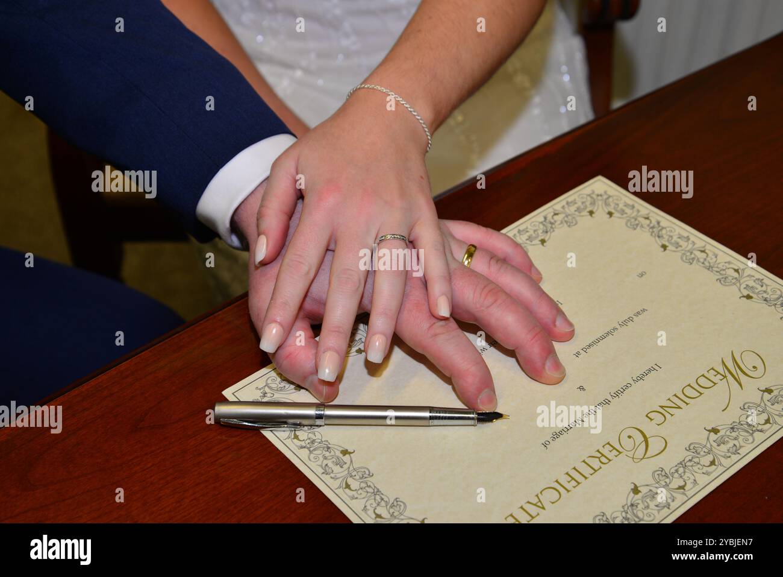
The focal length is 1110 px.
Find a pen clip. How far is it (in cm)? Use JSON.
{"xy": [257, 425], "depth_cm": 54.6}
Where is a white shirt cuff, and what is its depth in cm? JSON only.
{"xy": [238, 184], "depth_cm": 63.9}
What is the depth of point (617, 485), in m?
0.515
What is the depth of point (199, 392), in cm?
56.1
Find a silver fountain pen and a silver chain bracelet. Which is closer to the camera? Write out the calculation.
Silver fountain pen: pixel (341, 415), depth ~ 54.4 cm
Silver chain bracelet: pixel (401, 102), depth ~ 65.2 cm
Compare the depths: 54.4 < 65.2
Closer: silver fountain pen
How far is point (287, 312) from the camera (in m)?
0.576
